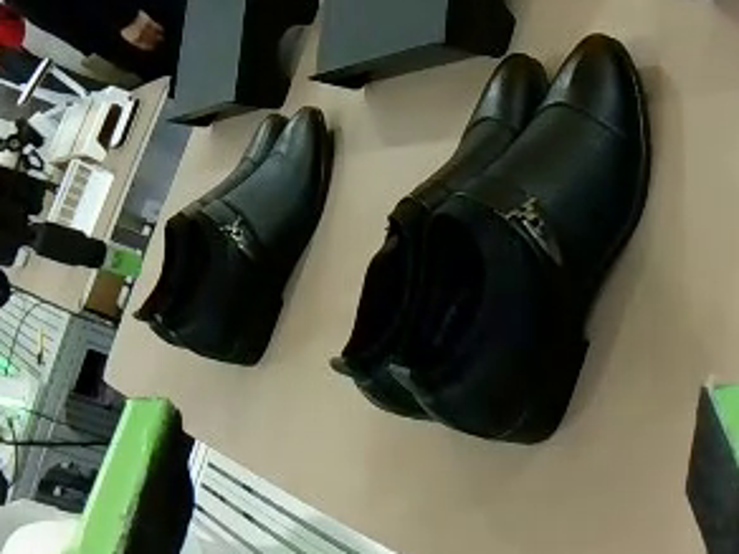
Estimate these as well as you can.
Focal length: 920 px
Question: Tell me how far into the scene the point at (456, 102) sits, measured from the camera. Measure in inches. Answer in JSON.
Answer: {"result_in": 29.8}

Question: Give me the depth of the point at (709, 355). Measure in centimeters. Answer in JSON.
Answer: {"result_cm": 46.8}

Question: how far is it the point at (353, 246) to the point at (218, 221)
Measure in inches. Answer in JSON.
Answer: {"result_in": 5.6}

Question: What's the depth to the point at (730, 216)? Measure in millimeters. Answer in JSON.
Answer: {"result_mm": 485}

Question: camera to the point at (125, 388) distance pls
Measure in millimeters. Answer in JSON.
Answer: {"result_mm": 1177}

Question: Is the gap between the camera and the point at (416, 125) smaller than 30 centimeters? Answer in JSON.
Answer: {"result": false}

